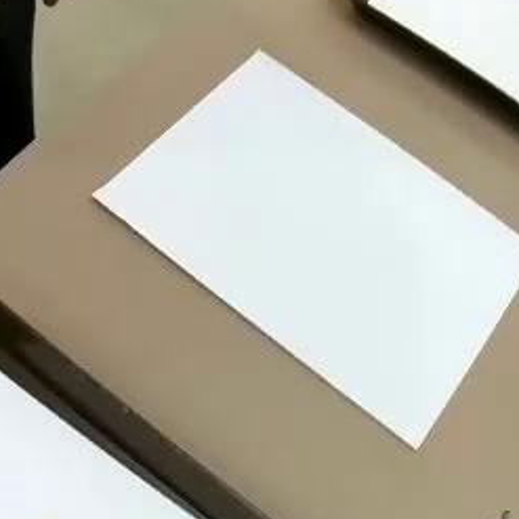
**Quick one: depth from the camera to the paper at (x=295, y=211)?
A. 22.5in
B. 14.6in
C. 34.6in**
A

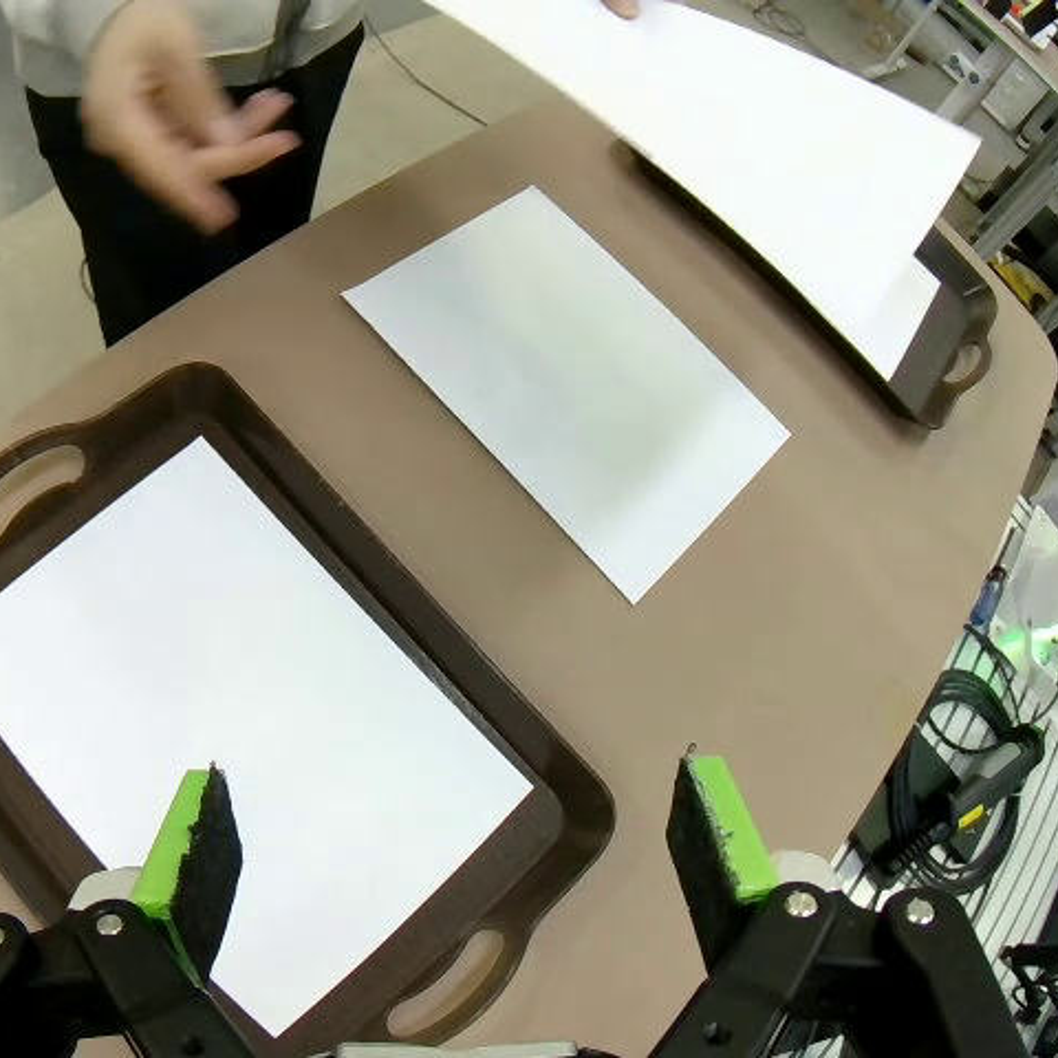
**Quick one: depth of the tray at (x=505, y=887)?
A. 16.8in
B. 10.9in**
A

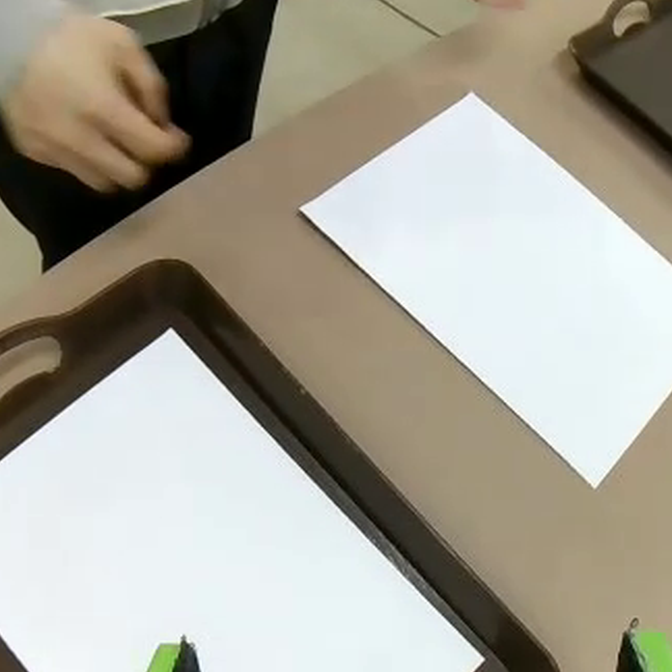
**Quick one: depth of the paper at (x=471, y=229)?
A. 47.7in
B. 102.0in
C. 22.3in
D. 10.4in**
C

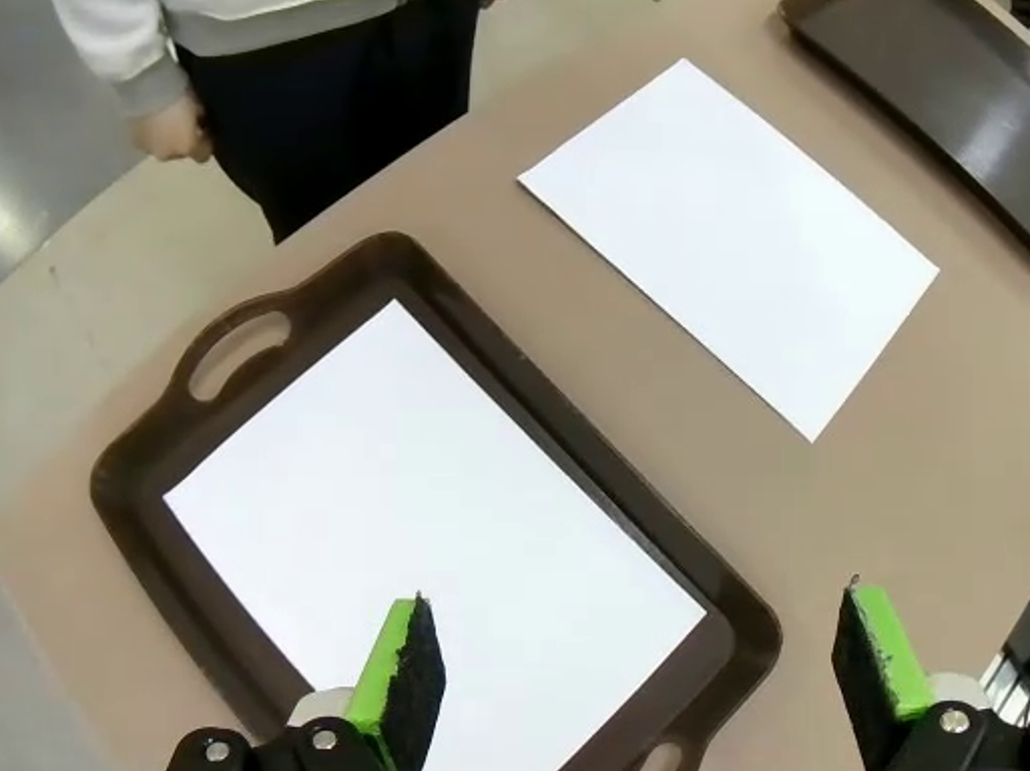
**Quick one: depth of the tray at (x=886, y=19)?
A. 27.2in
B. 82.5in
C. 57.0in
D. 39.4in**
A

